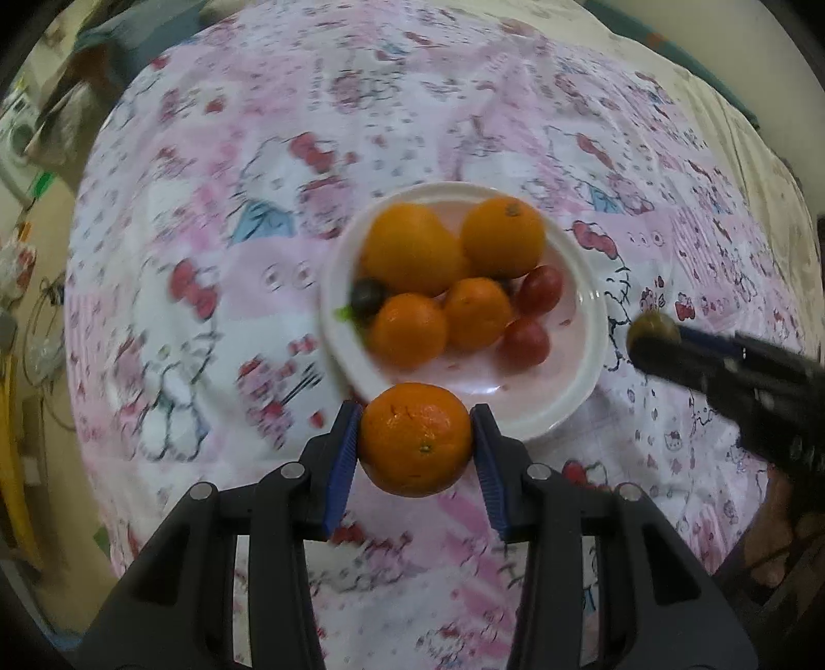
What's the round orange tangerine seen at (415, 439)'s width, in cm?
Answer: ~3.8 centimeters.
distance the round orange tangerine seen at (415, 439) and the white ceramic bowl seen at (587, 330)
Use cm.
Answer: ~17.0 centimeters.
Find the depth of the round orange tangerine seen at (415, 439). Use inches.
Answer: ~3.8 inches.
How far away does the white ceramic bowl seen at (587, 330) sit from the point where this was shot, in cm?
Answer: ~20.6 centimeters.
